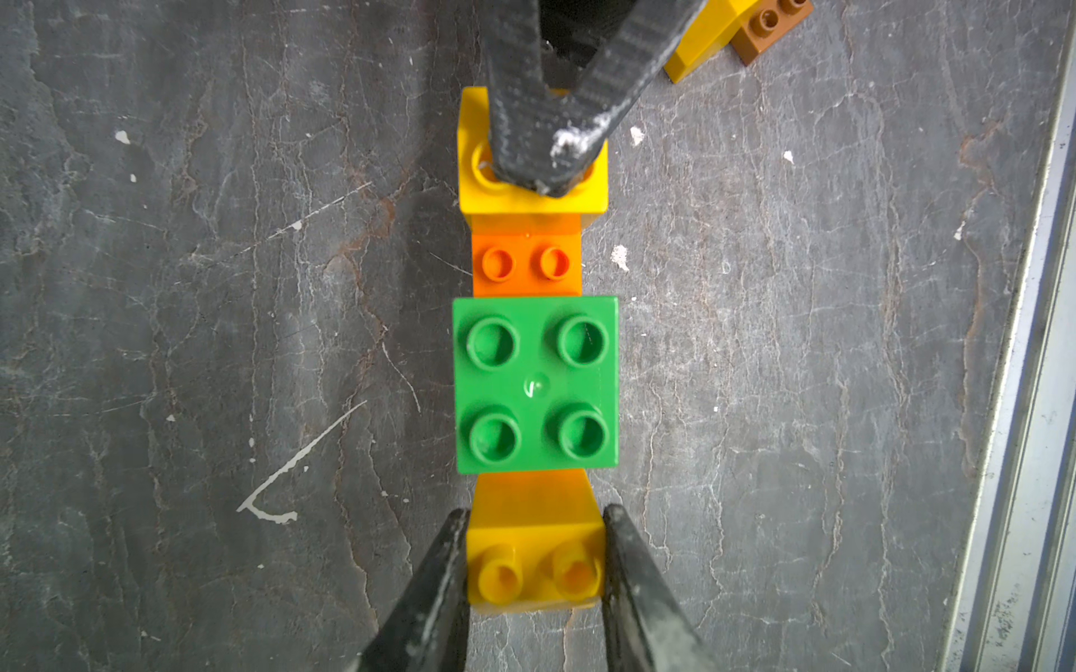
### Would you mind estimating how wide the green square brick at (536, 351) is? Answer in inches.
The physical width of the green square brick at (536, 351) comes out to 1.4 inches.

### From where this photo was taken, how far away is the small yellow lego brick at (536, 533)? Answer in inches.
The distance from the camera to the small yellow lego brick at (536, 533) is 3.1 inches.

